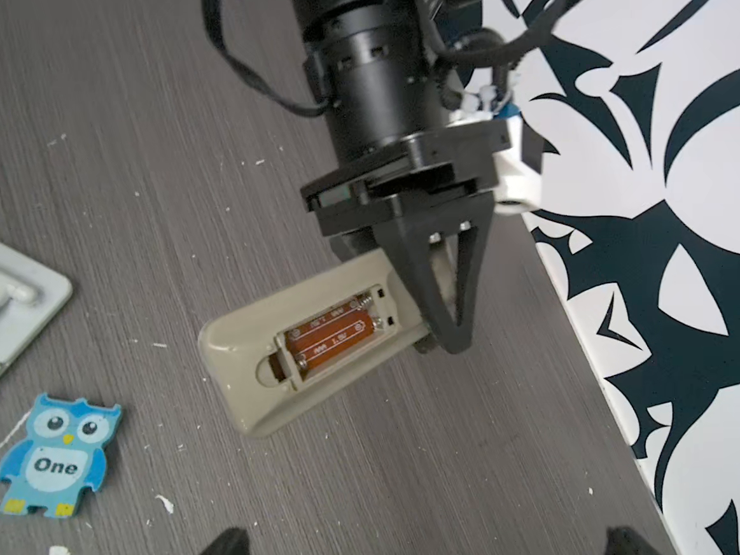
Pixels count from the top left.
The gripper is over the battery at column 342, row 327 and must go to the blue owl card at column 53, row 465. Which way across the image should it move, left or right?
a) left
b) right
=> a)
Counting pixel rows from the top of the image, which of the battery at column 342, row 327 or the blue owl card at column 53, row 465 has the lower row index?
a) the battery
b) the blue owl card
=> a)
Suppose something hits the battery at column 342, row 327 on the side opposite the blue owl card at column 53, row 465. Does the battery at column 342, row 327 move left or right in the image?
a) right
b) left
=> b)
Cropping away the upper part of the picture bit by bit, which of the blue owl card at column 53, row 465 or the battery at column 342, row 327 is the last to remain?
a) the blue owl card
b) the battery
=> a)
